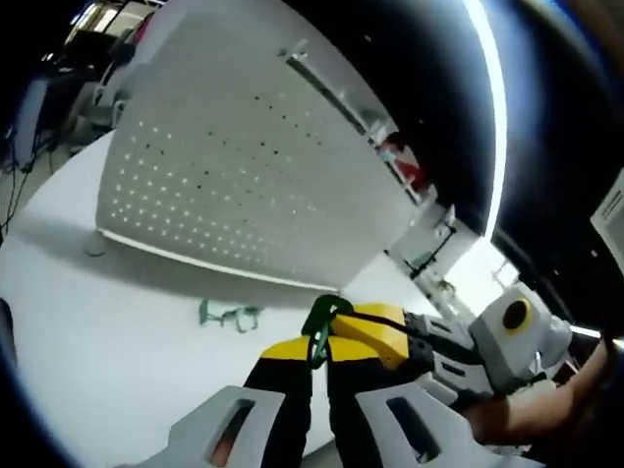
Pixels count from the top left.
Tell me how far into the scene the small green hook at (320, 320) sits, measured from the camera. Approximately 11.6 centimeters
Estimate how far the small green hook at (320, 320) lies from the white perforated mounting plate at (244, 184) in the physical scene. Approximately 26.3 centimeters
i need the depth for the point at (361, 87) Approximately 256.6 centimeters
